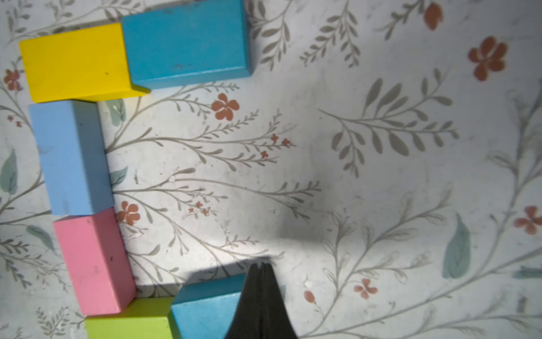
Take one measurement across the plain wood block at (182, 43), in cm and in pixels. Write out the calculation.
Real span ≈ 6.1 cm
Endpoints: (126, 51), (248, 35)
Span in pixels = √((248 − 126)² + (51 − 35)²) = 123 px
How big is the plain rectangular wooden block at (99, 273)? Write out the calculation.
Real span ≈ 6.0 cm
Endpoints: (83, 216), (111, 313)
Span in pixels = √((111 − 83)² + (313 − 216)²) = 101 px
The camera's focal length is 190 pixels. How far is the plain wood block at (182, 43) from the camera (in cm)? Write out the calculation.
Distance from the camera = focal length × real span ÷ span in pixels = 190 × 6.1 ÷ 123 = 9.4 cm
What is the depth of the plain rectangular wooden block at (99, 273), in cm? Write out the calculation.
Distance from the camera = focal length × real span ÷ span in pixels = 190 × 6.0 ÷ 101 = 11.3 cm
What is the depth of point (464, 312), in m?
0.11
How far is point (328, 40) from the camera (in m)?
0.10
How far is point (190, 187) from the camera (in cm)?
11.6
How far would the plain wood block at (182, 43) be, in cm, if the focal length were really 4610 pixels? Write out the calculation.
Distance from the camera = focal length × real span ÷ span in pixels = 4610 × 6.1 ÷ 123 = 228.6 cm
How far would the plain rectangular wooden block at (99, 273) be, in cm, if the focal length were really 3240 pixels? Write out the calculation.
Distance from the camera = focal length × real span ÷ span in pixels = 3240 × 6.0 ÷ 101 = 192.5 cm
